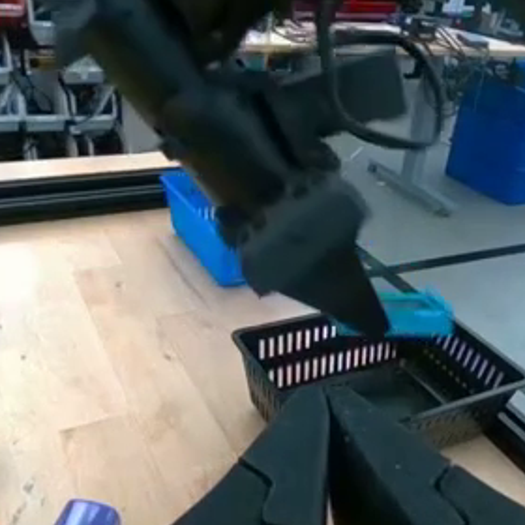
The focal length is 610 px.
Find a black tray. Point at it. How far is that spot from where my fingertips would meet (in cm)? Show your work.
Where the fingertips would meet: at (322, 412), depth ≈ 10.9 cm
Black tray: at (437, 379), depth ≈ 42.4 cm
Ahead = object depth − fingertip depth = 42.4 − 10.9 = 31.5 cm
Right of the fingertips ≈ 11.1 cm
Down from the fingertips ≈ 3.1 cm
Distance = √(ahead² + right² + down²) = √(31.5² + 11.1² + 3.1²) = 33.5 cm
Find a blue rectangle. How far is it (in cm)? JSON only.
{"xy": [192, 212], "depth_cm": 53.9}
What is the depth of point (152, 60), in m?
0.264
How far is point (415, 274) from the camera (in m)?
2.339
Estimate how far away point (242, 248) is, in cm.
24.1
